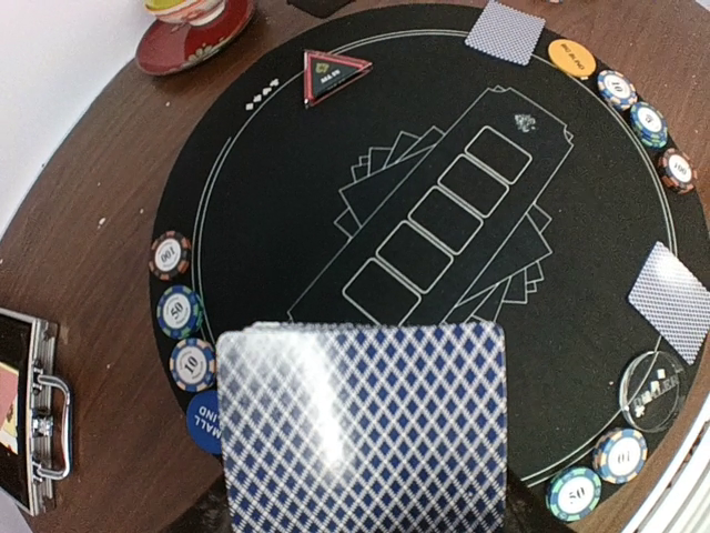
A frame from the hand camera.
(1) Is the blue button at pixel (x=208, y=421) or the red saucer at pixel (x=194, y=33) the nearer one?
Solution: the blue button
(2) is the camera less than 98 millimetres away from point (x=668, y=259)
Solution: no
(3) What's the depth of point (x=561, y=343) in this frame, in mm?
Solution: 230 millimetres
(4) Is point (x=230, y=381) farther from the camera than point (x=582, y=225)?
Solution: no
